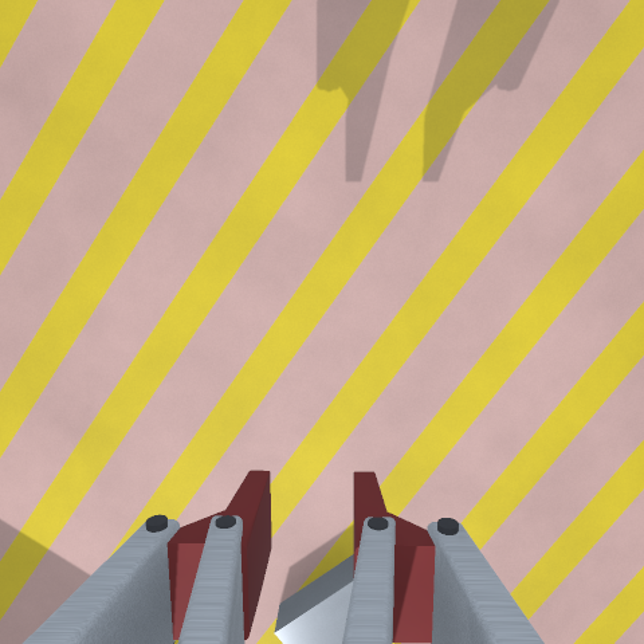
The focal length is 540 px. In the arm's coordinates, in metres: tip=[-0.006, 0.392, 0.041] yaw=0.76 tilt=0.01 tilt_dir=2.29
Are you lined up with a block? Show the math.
Block: pixel (318, 608)
Spot straight below the gripper: (326, 404)
Offset right in the image ≈ -0.003 m
Offset up in the image ≈ -0.086 m
Image right, in the arm's axes = (cos(yaw), sin(yaw)) = (cos(0.76), sin(0.76)) = (0.725, 0.689)
Image up, in the arm's axes = (-sin(yaw), cos(yaw)) = (-0.689, 0.725)
Move = offset right × image right + offset up × image up = -0.003 × (0.725, 0.689) + (-0.086) × (-0.689, 0.725) = (0.057, -0.064) m
Goal = tip + move = (-0.006, 0.392) + (0.057, -0.064) = (0.051, 0.328) m
Distance to move = √(0.057² + (-0.064)²) = 0.086 m
Lined up (within 0.02 m)? 0.086 ≥ 0.02, so no
